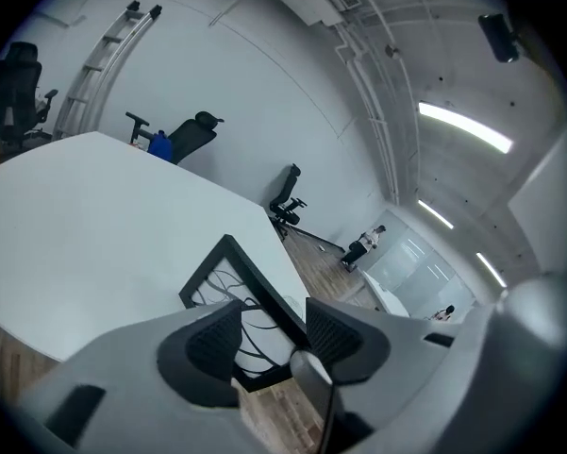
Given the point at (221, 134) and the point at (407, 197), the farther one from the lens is the point at (407, 197).
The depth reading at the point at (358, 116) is 233 cm.
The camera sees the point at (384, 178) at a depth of 393 cm.
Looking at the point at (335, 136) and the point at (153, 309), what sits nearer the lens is the point at (153, 309).
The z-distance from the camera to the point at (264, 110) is 171 cm.
